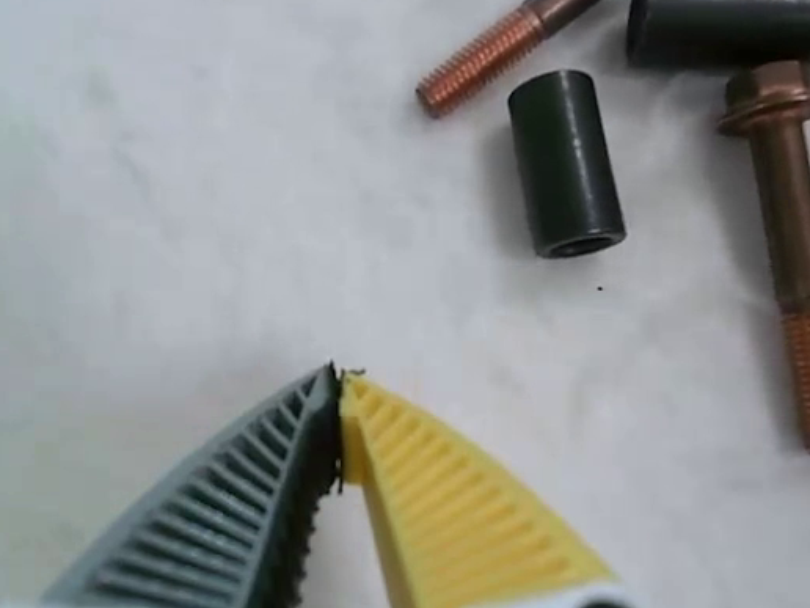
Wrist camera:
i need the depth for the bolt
About 5 inches.
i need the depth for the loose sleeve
About 6 inches.
